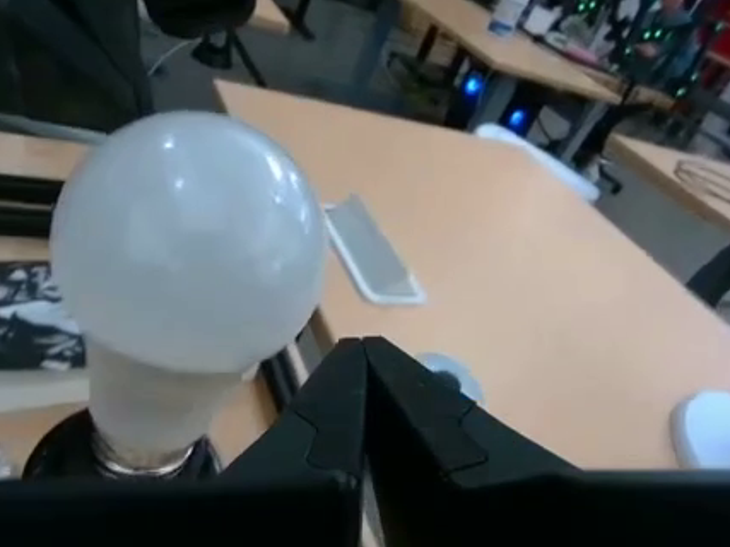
Operator: The surface at [445, 117] from the surface at [616, 195], distance in metres? Reply in plain English.
Robot: 1.22 m
Operator: What's the camera depth reading for the surface at [672, 421] in metres? Reply in plain English.
Robot: Roughly 0.65 m from the viewpoint.
Operator: I'd like the distance from the camera to the surface at [365, 53]. Give it in metres. Reply in plain English.
Robot: It's 3.44 m away.
